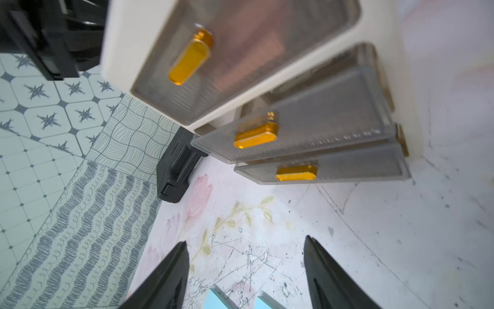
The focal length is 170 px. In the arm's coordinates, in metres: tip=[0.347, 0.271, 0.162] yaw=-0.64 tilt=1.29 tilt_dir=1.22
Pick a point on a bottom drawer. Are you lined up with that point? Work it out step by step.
Bottom drawer: pixel (371, 163)
Spot straight below the gripper: (348, 278)
Error right in the picture ≈ 0.067 m
Error up in the picture ≈ 0.071 m
Picture right, in the arm's axes = (cos(yaw), sin(yaw)) = (cos(-0.64), sin(-0.64)) = (0.802, -0.597)
Picture up, in the arm's axes = (-sin(yaw), cos(yaw)) = (0.597, 0.802)
Move = error right × picture right + error up × picture up = 0.067 × (0.802, -0.597) + 0.071 × (0.597, 0.802) = (0.096, 0.017) m
Goal = tip + move = (0.347, 0.271) + (0.096, 0.017) = (0.443, 0.288) m
Distance to move = √(0.096² + 0.017²) = 0.097 m
Lined up (within 0.02 m)? 0.097 ≥ 0.02, so no
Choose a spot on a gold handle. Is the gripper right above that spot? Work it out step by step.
Gold handle: pixel (294, 173)
Spot straight below the gripper: (348, 278)
Error right in the picture ≈ 0.001 m
Error up in the picture ≈ 0.084 m
Picture right, in the arm's axes = (cos(yaw), sin(yaw)) = (cos(-0.64), sin(-0.64)) = (0.802, -0.597)
Picture up, in the arm's axes = (-sin(yaw), cos(yaw)) = (0.597, 0.802)
Move = error right × picture right + error up × picture up = 0.001 × (0.802, -0.597) + 0.084 × (0.597, 0.802) = (0.051, 0.067) m
Goal = tip + move = (0.347, 0.271) + (0.051, 0.067) = (0.398, 0.338) m
Distance to move = √(0.051² + 0.067²) = 0.084 m
Lined up (within 0.02 m)? 0.084 ≥ 0.02, so no
